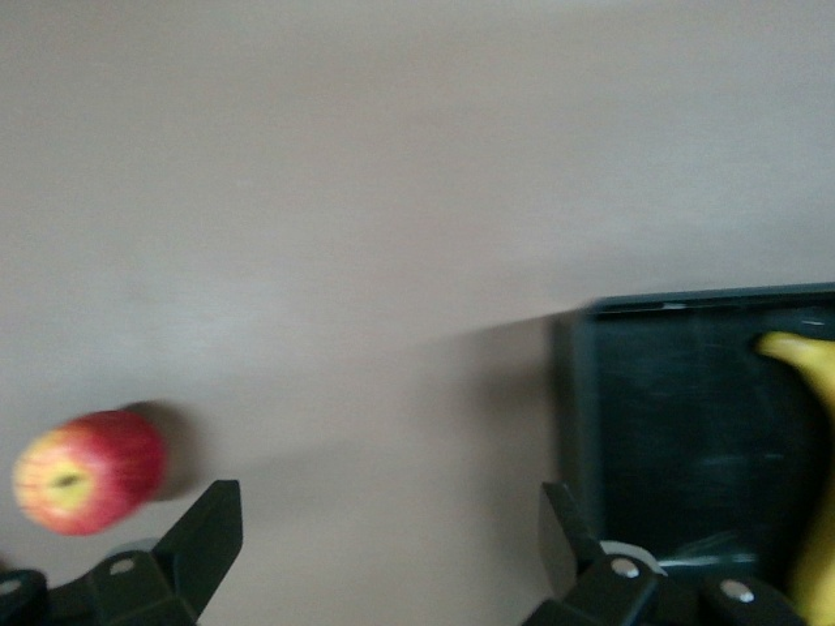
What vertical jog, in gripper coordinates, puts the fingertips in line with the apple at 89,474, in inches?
The TCP, moving up or down in gripper coordinates to center on the apple at 89,474, needs to go 1.5 in down.

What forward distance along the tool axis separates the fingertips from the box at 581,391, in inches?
The axial distance from the jaws to the box at 581,391 is 7.1 in.

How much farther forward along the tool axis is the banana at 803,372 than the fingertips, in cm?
The along-axis distance from the fingertips to the banana at 803,372 works out to 16.4 cm.

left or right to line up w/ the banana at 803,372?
Horizontally, the banana at 803,372 is offset from the gripper to the right.

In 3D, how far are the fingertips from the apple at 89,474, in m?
Straight-line range from the fingertips to the apple at 89,474: 0.223 m.

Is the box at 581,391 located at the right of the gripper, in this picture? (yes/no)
Yes

